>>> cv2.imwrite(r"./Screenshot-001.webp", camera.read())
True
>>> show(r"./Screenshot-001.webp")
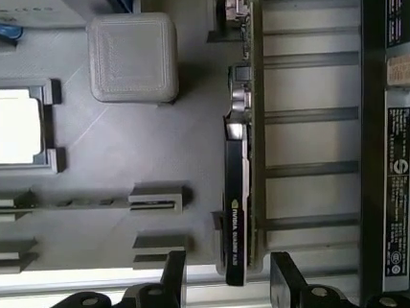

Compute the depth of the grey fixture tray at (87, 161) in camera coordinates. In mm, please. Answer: 266
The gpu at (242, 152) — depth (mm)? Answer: 194
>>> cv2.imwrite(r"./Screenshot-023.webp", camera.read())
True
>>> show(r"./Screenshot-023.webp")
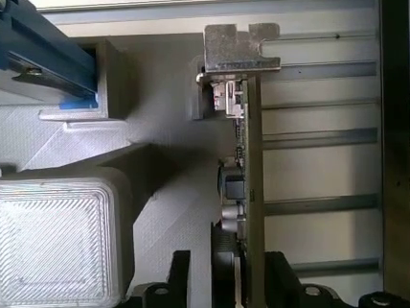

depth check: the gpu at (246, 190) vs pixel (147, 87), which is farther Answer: pixel (147, 87)
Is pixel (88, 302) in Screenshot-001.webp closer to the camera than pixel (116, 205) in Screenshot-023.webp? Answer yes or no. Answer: no
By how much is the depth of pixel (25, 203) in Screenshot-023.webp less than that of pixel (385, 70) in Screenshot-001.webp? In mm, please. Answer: 173
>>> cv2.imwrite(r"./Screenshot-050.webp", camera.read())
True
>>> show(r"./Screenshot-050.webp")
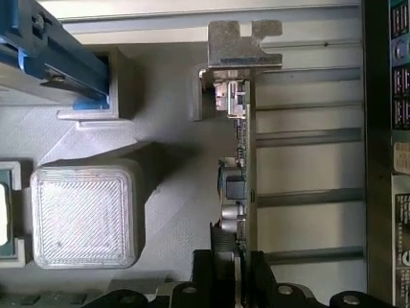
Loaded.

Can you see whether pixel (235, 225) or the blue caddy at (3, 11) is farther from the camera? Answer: pixel (235, 225)
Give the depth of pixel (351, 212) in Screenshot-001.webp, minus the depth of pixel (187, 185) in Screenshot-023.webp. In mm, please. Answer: 65
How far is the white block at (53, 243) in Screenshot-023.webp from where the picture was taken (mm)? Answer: 77
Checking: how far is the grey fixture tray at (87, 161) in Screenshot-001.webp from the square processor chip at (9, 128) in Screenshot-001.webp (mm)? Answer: 55
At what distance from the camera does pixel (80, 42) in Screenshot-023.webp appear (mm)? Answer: 168
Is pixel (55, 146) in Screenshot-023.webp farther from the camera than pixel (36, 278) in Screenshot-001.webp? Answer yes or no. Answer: no
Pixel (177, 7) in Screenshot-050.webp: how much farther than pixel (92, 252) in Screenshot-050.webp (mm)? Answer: 135
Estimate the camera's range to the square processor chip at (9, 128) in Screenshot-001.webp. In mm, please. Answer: 248
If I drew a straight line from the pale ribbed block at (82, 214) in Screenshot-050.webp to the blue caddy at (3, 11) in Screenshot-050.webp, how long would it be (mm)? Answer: 53
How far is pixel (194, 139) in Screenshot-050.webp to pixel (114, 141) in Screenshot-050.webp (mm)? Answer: 50
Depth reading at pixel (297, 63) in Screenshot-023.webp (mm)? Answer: 219
